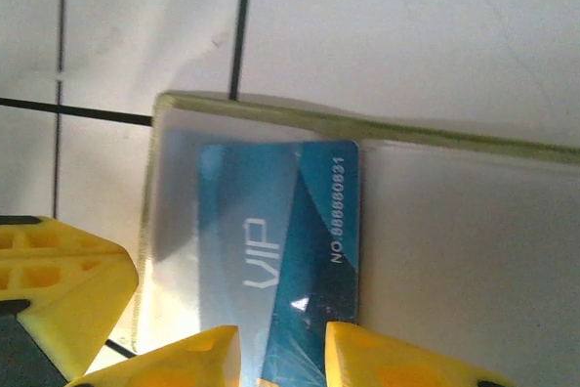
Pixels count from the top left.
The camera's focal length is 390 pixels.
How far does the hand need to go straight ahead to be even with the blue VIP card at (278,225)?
about 3.1 cm
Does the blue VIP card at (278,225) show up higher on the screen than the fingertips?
yes
